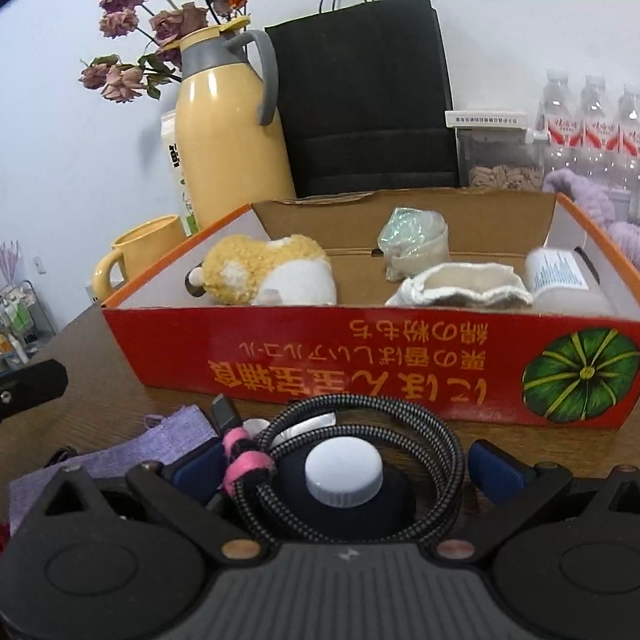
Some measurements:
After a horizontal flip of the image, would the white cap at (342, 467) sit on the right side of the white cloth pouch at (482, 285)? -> yes
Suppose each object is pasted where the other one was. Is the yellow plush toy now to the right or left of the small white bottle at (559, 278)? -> right
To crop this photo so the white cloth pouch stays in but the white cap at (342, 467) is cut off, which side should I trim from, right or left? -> left
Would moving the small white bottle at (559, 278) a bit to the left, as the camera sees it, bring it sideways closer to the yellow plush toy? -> yes
